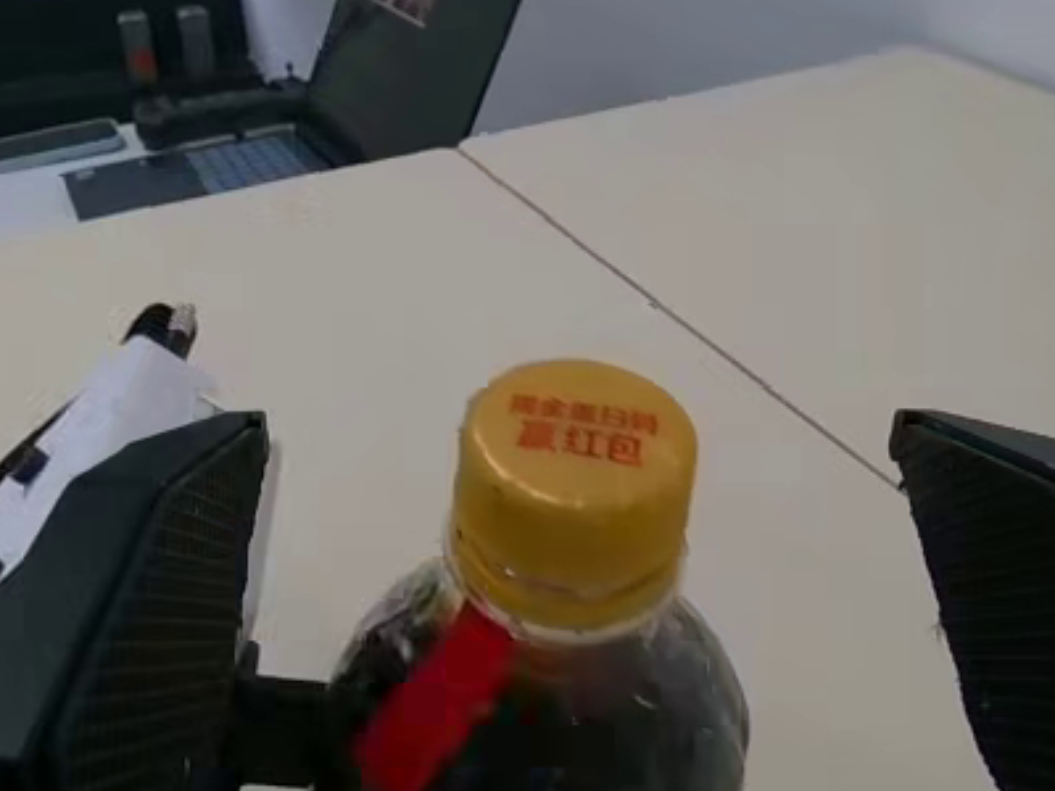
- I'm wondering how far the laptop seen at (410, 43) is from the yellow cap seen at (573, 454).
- 34 in
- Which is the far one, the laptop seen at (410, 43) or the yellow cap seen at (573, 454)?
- the laptop
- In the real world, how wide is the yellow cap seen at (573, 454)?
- 1 in
